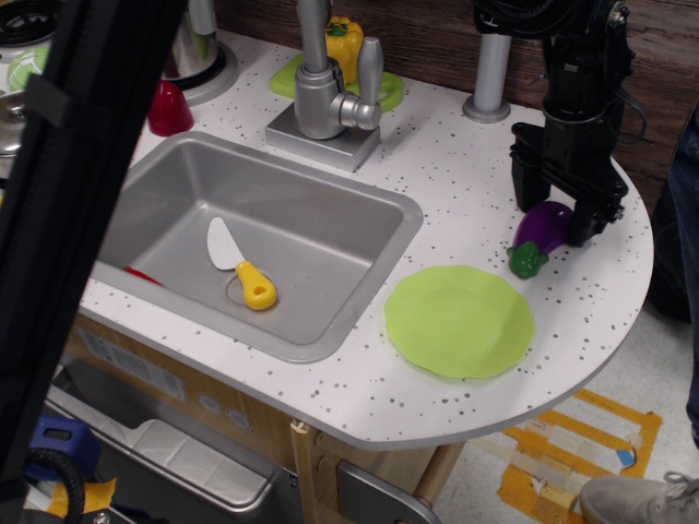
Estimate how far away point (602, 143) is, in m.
0.460
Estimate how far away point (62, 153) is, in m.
0.159
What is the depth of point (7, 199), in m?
0.170
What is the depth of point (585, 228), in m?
0.471
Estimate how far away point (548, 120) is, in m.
0.452
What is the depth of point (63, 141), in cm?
15.8
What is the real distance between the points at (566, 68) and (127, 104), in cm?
32.0
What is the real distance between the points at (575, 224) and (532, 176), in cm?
5.5
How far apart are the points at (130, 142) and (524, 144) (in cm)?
38.3
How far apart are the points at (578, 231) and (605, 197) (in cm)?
3.7
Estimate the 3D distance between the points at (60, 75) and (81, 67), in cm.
0.8
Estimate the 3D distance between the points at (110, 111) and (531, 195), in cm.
41.6
